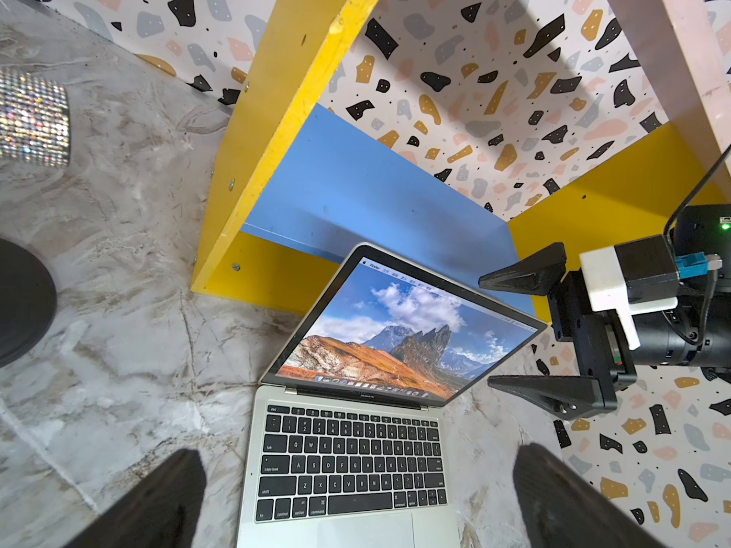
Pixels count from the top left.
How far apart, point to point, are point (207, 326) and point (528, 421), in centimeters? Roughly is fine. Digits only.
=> 63
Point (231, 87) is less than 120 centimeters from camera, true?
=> Yes
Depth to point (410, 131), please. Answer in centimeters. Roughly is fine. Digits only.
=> 58
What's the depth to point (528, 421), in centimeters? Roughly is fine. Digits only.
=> 65
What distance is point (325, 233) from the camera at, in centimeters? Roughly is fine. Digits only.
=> 32
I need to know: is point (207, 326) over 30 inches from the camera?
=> No
